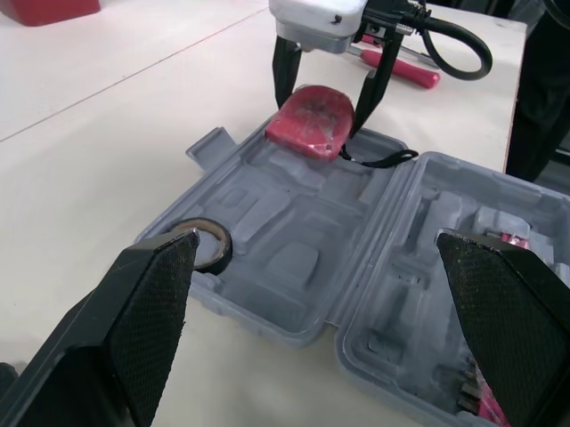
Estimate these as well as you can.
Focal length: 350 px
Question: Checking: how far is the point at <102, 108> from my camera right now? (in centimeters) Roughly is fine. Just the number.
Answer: 33

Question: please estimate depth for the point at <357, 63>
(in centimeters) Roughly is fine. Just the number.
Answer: 44

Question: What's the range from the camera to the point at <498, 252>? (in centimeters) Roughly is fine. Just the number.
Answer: 8

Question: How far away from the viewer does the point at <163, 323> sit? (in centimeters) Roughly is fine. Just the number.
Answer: 7

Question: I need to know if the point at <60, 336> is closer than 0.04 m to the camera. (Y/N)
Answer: N

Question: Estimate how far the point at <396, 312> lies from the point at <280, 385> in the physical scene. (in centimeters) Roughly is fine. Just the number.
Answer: 7

